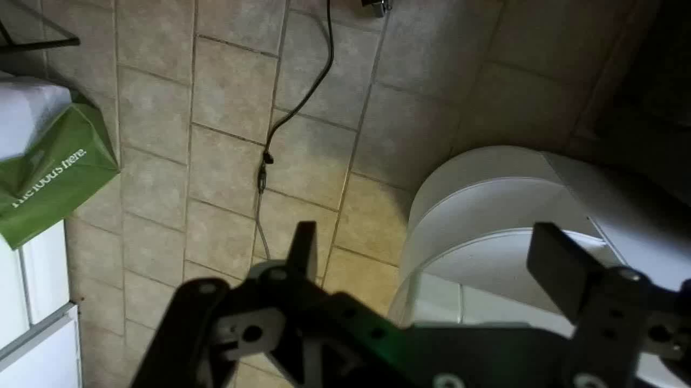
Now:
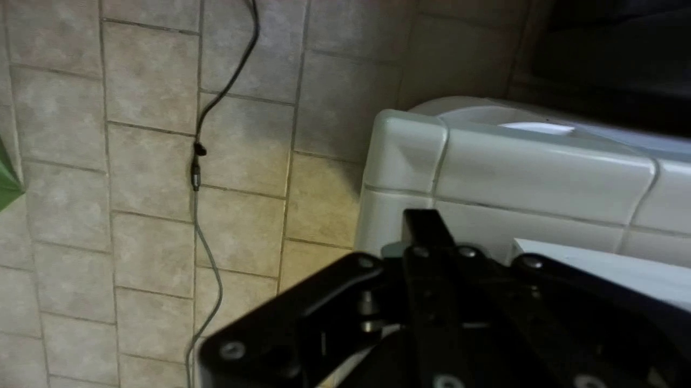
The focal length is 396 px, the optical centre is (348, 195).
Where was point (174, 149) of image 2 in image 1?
[245, 154]
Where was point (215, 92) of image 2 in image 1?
[286, 110]
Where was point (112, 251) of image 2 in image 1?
[185, 230]
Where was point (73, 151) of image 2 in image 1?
[161, 144]
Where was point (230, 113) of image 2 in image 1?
[298, 131]
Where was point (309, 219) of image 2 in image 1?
[357, 232]
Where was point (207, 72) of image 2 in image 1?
[282, 92]
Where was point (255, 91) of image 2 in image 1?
[323, 114]
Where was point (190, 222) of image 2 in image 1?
[252, 218]
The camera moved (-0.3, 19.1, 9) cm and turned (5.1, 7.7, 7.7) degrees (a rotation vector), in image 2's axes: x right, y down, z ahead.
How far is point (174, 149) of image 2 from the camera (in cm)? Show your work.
In image 1: (245, 154)
Lens distortion: small
Without the rotation = (245, 154) rotated by (-5.1, -7.7, -7.7) degrees = (184, 207)
Parallax in y = 207 − 149 = 58 px
Pixels from centre = 207 − 195 = 12 px
Depth = (focal length × move down − pixels from centre × move ahead) ÷ parallax = (396 × 19.1 − 12 × 9) ÷ 58 = (7563.6 − 108) ÷ 58 = 7455.6 ÷ 58 = 128.5 cm
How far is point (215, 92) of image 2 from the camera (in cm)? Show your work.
In image 1: (286, 110)
Lens distortion: small
Without the rotation = (286, 110) rotated by (-5.1, -7.7, -7.7) degrees = (223, 157)
Parallax in y = 157 − 92 = 65 px
Pixels from centre = 157 − 195 = -38 px
Depth = (focal length × move down − pixels from centre × move ahead) ÷ parallax = (396 × 19.1 − (-38) × 9) ÷ 65 = (7563.6 − (-342)) ÷ 65 = 7905.6 ÷ 65 = 121.6 cm
